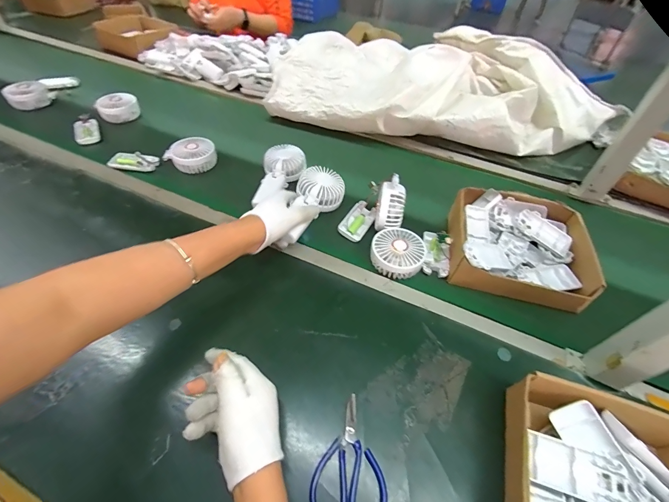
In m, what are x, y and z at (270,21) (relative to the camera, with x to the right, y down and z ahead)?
(-0.250, -0.891, 1.235)

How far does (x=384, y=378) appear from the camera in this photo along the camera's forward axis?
1.348 ft

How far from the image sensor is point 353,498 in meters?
0.332

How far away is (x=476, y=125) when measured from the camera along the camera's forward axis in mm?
716

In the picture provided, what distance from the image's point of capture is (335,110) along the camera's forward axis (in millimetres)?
771

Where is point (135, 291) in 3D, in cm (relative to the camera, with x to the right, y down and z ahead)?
(-22.2, 4.5, 35.5)

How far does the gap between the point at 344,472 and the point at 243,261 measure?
33.0 cm

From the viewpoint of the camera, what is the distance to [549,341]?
0.460m

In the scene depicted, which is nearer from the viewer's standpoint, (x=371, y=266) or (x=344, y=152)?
(x=371, y=266)

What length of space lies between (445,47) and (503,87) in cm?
17.8

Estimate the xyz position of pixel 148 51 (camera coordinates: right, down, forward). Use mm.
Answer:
(-585, -628, 1001)

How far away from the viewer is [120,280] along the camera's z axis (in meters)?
0.348

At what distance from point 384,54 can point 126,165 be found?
27.53 inches

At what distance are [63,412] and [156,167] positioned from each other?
475mm

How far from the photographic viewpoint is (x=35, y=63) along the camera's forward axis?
1.037 meters

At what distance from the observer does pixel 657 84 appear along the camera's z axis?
535 mm

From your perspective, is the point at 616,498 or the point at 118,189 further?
the point at 118,189

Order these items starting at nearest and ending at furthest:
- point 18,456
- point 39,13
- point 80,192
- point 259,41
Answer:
1. point 18,456
2. point 80,192
3. point 259,41
4. point 39,13

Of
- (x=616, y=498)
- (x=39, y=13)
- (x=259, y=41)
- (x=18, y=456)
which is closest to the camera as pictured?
(x=616, y=498)

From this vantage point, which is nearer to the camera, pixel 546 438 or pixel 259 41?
pixel 546 438

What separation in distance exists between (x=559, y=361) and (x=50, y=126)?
4.013ft

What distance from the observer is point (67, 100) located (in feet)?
2.783

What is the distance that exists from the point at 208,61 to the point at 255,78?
160 mm
